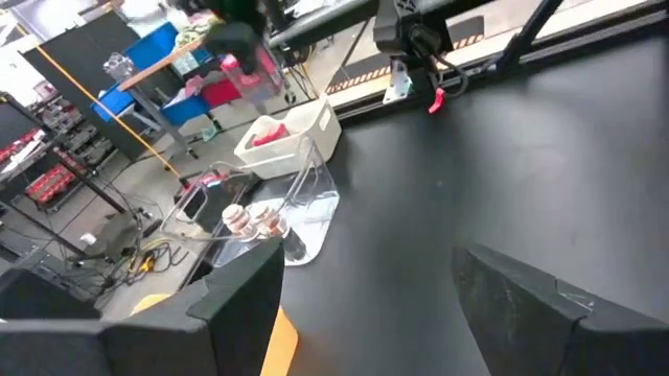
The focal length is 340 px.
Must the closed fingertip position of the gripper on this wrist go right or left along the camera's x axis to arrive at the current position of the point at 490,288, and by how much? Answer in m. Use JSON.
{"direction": "right", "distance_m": 0.028}

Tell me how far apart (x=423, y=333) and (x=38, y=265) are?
9.852 ft

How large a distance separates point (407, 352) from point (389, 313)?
0.151ft

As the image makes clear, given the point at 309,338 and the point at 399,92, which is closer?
the point at 309,338

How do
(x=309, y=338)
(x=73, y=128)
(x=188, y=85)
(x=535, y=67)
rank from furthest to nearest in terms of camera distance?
(x=73, y=128) → (x=188, y=85) → (x=535, y=67) → (x=309, y=338)

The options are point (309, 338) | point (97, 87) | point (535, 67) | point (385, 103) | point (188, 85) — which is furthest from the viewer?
point (97, 87)

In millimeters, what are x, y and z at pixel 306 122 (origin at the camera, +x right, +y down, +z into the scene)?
(-61, -136, 673)

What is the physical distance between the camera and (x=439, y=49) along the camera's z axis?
1.970 ft

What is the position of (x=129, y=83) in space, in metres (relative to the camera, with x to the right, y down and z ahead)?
(-1.930, -1.002, 3.110)

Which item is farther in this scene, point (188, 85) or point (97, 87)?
point (97, 87)

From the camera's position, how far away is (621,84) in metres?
0.439

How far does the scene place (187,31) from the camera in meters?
2.814

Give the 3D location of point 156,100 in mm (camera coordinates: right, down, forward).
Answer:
(-1978, -987, 3675)

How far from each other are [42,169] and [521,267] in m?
3.628

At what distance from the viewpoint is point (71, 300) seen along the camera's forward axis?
222.3 cm

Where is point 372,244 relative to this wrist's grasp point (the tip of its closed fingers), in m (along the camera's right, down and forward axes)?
(0.036, 0.051, 0.333)

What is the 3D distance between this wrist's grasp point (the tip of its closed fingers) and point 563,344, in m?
0.059

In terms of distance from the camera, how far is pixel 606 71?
0.468m

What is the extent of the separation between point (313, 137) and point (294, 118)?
0.107 metres

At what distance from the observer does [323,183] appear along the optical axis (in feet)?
1.650

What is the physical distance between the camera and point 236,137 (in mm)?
3718

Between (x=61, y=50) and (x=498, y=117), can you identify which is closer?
(x=498, y=117)

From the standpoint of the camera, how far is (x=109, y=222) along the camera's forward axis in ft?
10.515

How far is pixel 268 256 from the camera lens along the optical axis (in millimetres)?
89

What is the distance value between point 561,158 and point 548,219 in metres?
0.096

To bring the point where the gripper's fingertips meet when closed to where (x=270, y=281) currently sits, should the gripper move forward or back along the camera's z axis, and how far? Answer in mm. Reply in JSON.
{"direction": "back", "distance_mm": 20}

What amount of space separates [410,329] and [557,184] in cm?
23.0
